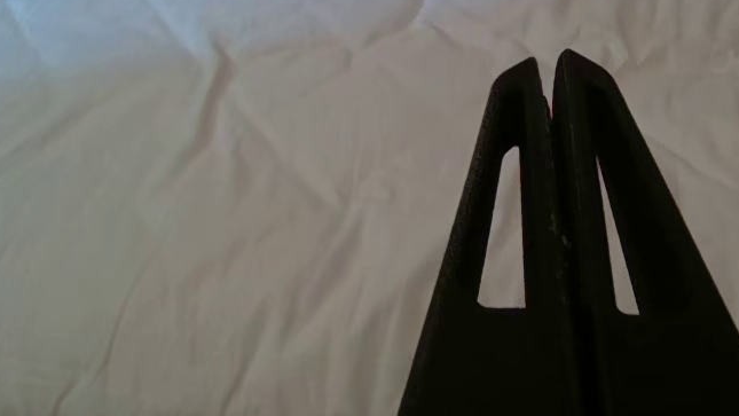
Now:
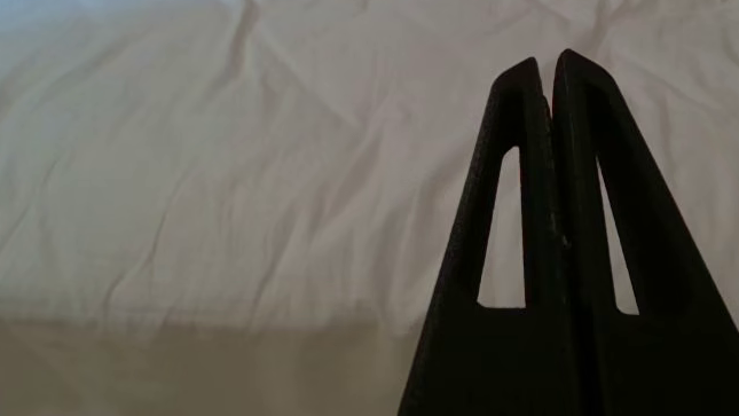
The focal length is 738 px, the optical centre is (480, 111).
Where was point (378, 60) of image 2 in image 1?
[361, 128]
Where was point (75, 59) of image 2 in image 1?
[31, 126]
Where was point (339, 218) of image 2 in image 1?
[315, 318]
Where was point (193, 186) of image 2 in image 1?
[153, 279]
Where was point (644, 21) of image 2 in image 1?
[651, 81]
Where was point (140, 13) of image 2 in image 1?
[105, 71]
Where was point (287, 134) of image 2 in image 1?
[259, 217]
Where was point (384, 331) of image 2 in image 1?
out of view
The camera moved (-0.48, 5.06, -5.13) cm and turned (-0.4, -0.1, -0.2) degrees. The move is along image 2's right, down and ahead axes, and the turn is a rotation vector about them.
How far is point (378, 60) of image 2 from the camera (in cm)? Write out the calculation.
Same point in image 1: (361, 128)
Lens distortion: small
With the camera's turn undone = (361, 128) rotated by (0.4, 0.1, 0.2) degrees = (362, 122)
Disparity in y = 122 - 60 = 62 px
Pixels from centre = 122 - 111 = 11 px
Depth = (focal length * move down - pixels from centre * move ahead) / disparity = (738 * 5.06 - 11 * (-5.13)) / 62 = (3734.28 - (-56.43)) / 62 = 3790.71 / 62 = 61.1 cm
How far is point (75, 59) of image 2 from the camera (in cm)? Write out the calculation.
Same point in image 1: (31, 126)
Lens distortion: small
With the camera's turn undone = (31, 126) rotated by (0.4, 0.1, 0.2) degrees = (33, 119)
Disparity in y = 119 - 59 = 60 px
Pixels from centre = 119 - 111 = 8 px
Depth = (focal length * move down - pixels from centre * move ahead) / disparity = (738 * 5.06 - 8 * (-5.13)) / 60 = (3734.28 - (-41.04)) / 60 = 3775.32 / 60 = 62.9 cm
